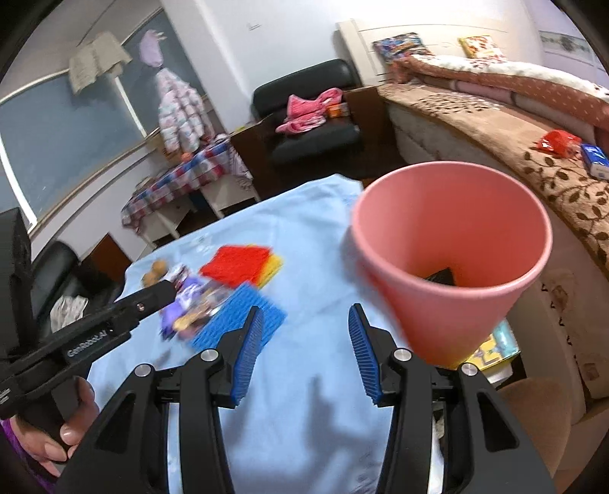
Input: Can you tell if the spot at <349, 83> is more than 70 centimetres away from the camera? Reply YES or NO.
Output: YES.
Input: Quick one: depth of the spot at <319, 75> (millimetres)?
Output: About 1345 millimetres from the camera.
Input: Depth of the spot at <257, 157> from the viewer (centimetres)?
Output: Depth: 128.9 centimetres.
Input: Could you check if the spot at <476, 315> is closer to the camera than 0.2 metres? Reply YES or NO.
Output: YES.
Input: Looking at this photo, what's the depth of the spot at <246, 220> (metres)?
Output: That's 0.387 metres.
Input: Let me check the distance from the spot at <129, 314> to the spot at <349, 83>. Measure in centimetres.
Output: It's about 180.7 centimetres.
